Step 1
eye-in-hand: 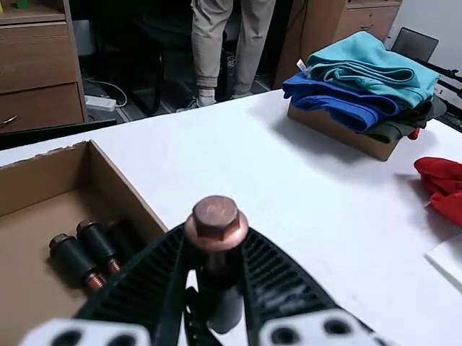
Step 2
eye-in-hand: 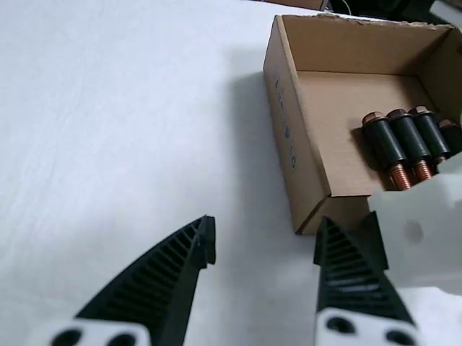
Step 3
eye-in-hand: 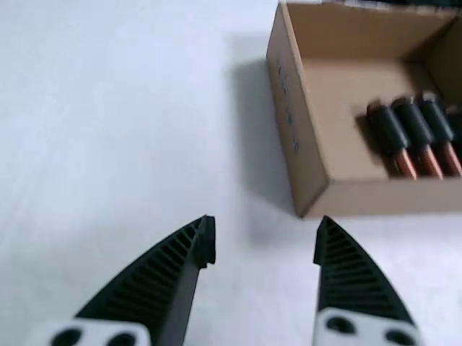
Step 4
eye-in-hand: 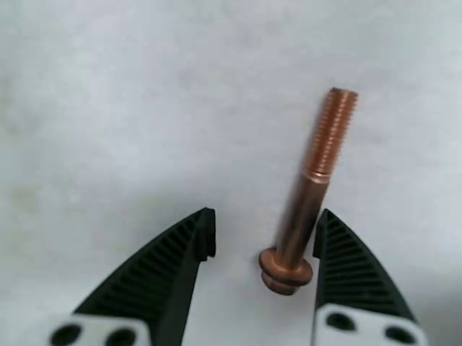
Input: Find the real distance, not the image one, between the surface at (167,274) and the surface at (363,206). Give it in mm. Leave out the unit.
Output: 83
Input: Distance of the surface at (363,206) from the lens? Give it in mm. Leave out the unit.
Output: 133
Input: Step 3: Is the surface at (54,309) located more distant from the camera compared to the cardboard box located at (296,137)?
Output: No
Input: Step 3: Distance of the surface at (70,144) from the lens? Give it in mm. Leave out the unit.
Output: 201
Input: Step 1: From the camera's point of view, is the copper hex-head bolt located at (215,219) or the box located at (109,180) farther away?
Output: box
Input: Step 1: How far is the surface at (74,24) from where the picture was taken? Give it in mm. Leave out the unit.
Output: 1424
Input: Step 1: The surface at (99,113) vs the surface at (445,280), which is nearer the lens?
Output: surface at (445,280)
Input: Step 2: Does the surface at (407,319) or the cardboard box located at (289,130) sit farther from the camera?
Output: cardboard box located at (289,130)
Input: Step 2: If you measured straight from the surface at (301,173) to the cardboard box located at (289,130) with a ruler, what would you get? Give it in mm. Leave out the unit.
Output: 34
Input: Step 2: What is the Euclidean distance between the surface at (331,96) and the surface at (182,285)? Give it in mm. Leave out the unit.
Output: 216
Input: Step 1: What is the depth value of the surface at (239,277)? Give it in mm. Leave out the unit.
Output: 114
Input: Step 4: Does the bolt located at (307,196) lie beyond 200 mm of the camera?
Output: No
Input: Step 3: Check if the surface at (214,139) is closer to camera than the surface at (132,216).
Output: No
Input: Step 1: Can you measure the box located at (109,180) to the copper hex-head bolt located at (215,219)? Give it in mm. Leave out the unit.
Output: 200
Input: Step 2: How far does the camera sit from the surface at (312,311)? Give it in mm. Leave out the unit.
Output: 179
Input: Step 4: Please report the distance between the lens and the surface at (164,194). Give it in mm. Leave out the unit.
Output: 133
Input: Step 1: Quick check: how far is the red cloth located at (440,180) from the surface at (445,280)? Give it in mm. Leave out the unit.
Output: 107
